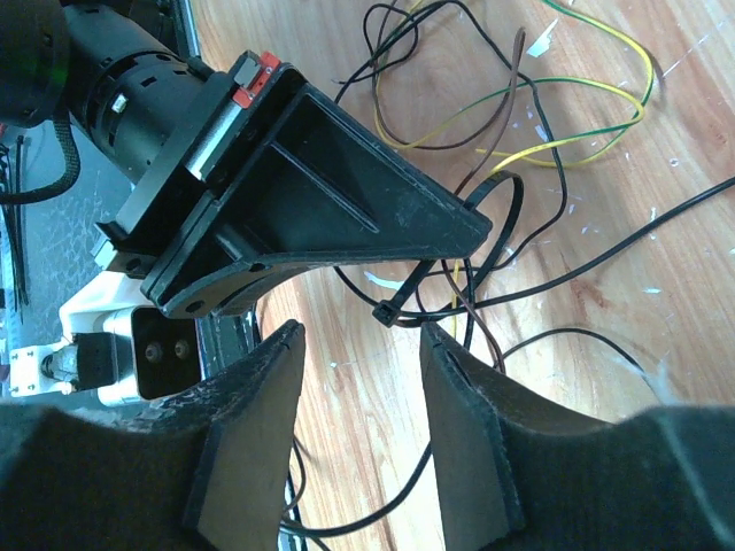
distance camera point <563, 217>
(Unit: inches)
7.7 inches or so.
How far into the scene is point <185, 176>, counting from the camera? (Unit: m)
Approximately 0.158 metres.
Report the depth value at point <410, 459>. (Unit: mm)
Approximately 237 millimetres.
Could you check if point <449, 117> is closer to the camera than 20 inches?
Yes
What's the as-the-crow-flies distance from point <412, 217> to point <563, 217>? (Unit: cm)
My estimate is 8.4 centimetres.
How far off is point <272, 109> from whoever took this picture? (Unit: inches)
6.0 inches, roughly.
